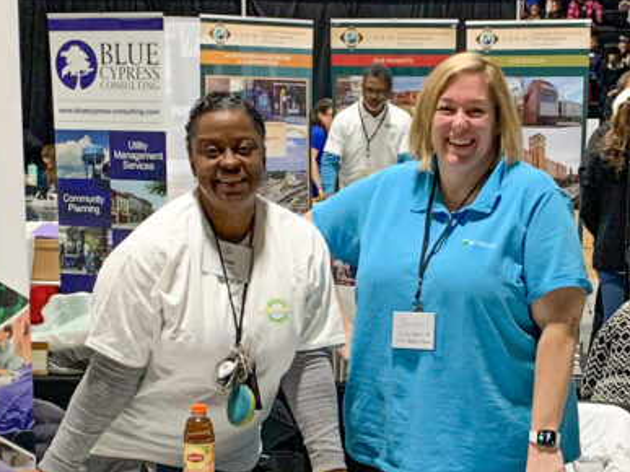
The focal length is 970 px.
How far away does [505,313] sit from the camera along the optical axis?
1.80 meters

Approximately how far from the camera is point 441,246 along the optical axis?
185cm

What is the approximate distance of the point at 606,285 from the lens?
182 inches

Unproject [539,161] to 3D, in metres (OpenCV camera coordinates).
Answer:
(1.49, -0.49, 6.36)

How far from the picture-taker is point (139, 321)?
1.77m

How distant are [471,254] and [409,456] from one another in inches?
16.2

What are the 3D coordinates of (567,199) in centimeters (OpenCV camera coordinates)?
(49, -7, 185)

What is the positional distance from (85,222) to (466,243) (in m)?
3.63

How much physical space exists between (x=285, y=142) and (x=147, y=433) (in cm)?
408

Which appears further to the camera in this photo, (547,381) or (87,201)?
(87,201)

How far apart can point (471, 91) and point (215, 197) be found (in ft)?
1.72

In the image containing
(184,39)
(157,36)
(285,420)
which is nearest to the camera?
(285,420)

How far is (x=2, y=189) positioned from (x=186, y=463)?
2.42 feet

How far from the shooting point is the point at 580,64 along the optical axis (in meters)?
6.23

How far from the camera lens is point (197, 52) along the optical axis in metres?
5.72

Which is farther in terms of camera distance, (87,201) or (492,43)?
(492,43)

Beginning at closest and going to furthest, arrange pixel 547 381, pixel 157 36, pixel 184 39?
pixel 547 381 < pixel 157 36 < pixel 184 39

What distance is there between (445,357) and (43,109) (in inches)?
348

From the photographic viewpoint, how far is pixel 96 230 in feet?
16.9

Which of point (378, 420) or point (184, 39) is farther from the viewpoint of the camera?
point (184, 39)

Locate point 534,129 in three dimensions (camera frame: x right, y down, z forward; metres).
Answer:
(1.45, -0.70, 6.31)

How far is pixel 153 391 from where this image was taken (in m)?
1.84

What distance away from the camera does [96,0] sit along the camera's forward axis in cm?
927
